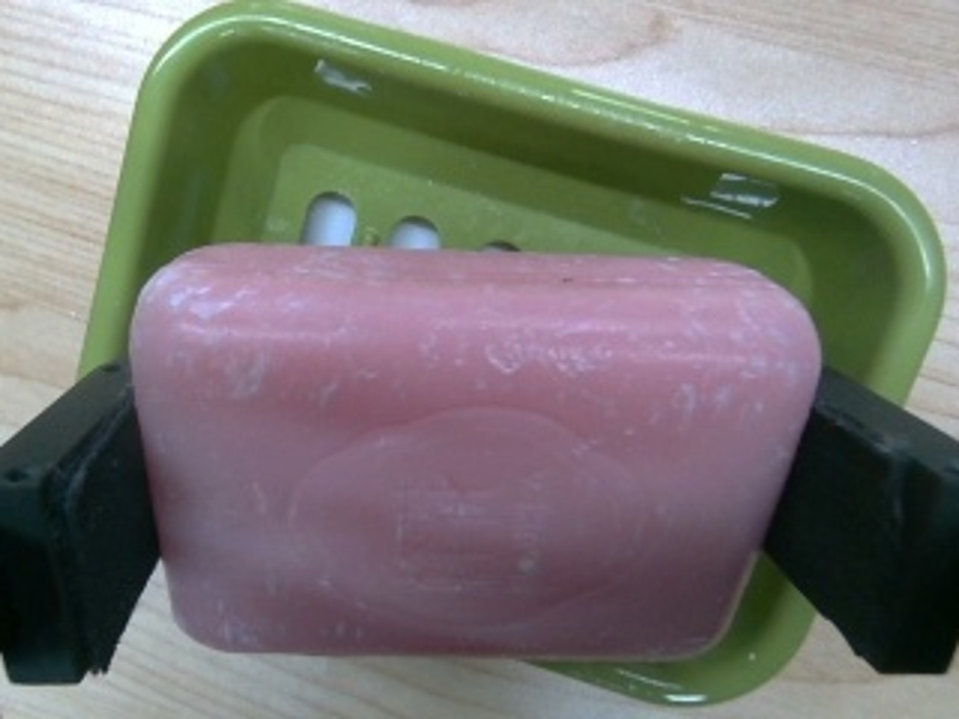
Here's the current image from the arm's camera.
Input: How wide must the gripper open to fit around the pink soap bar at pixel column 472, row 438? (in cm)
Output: ~4.9 cm
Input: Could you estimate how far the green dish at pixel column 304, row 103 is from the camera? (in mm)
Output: ~122 mm
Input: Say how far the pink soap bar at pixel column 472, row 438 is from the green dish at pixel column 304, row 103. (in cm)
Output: ~8.2 cm
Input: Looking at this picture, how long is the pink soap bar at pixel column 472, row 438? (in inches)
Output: ~2.9 in
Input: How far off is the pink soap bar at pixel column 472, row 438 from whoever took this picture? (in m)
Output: ~0.069 m
